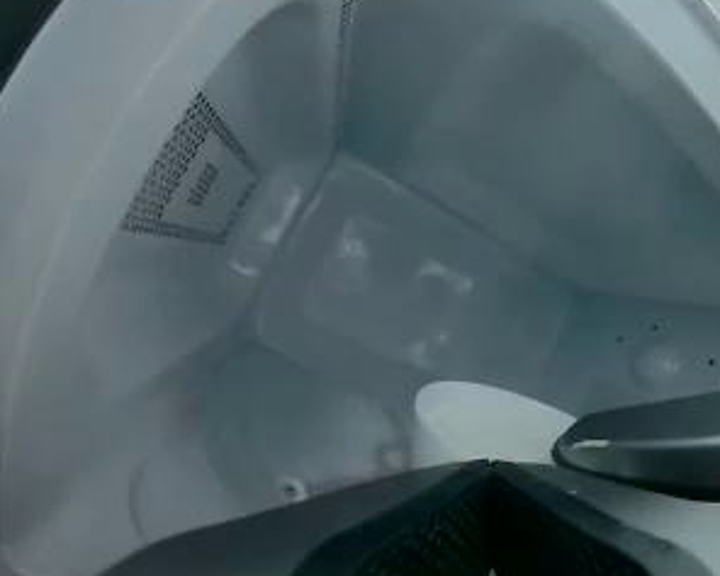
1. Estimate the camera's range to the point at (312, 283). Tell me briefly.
The point at (312, 283) is at a depth of 32.9 cm.
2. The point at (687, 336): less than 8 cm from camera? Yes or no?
no
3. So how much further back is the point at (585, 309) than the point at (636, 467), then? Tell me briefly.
With the point at (636, 467) set to zero depth, the point at (585, 309) sits at 21.7 cm.
